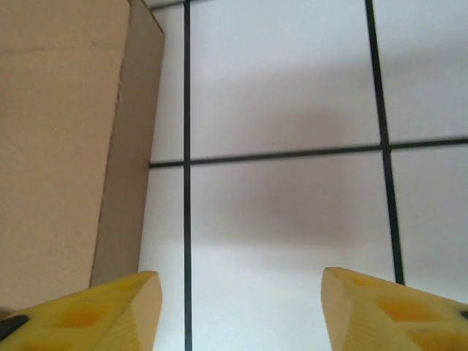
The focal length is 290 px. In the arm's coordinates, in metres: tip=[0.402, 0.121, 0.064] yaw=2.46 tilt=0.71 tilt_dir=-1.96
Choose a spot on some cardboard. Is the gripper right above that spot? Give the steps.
Cardboard: at (80, 61)
Going straight down, the gripper lands at: (264, 269)
Gap right in the image ≈ -0.114 m
Gap up in the image ≈ 0.130 m
Image right, in the arm's axes = (cos(yaw), sin(yaw)) = (cos(2.46), sin(2.46)) = (-0.777, 0.630)
Image up, in the arm's axes = (-sin(yaw), cos(yaw)) = (-0.630, -0.777)
Move = gap right × image right + gap up × image up = -0.114 × (-0.777, 0.630) + 0.130 × (-0.630, -0.777) = (0.007, -0.173) m
Goal = tip + move = (0.402, 0.121) + (0.007, -0.173) = (0.409, -0.052) m
Distance to move = √(0.007² + (-0.173)²) = 0.173 m
Lined up (within 0.02 m)? 0.173 ≥ 0.02, so no
